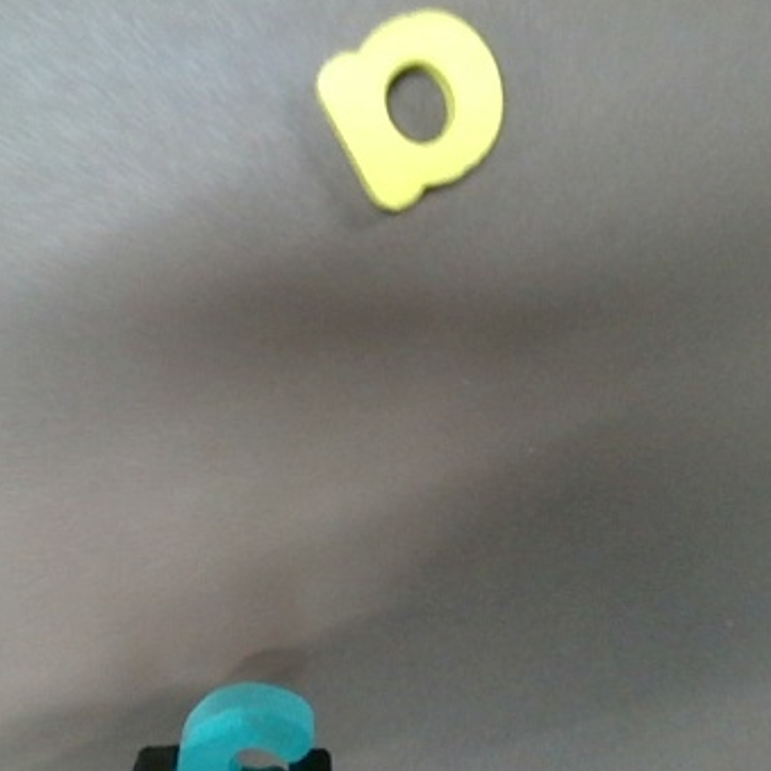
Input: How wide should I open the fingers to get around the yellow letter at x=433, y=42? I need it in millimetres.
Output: The yellow letter at x=433, y=42 measures 26 millimetres across.
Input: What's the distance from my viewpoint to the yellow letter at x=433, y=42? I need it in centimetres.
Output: The yellow letter at x=433, y=42 lies at roughly 13.0 centimetres from the camera.
